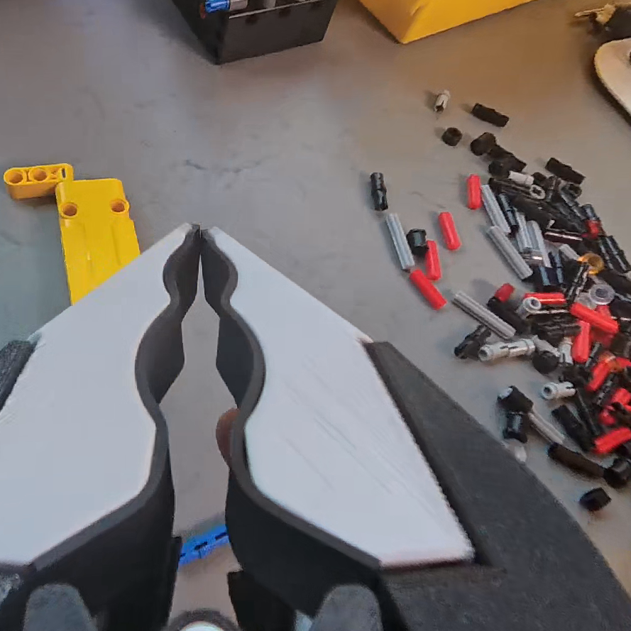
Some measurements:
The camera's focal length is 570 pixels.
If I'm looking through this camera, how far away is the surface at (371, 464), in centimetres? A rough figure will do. Around 8 cm.
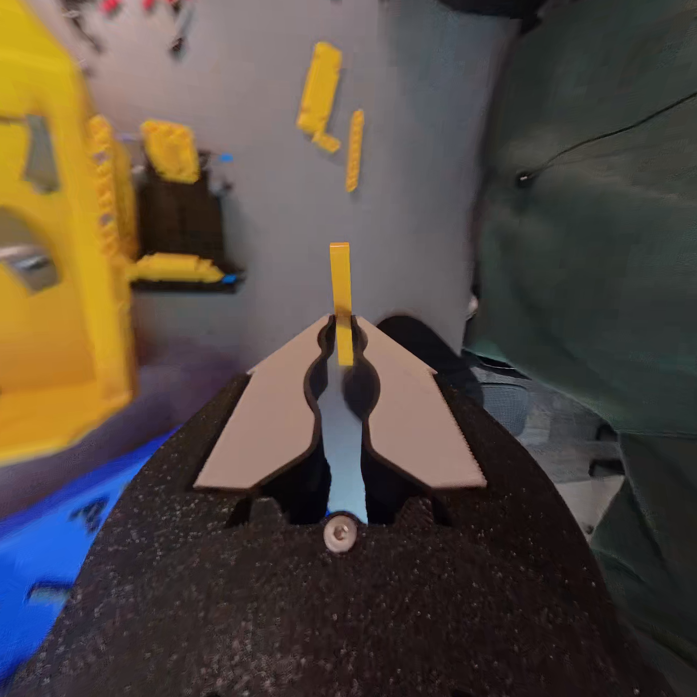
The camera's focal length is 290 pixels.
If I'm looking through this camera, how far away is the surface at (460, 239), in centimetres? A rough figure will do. Around 35 cm.
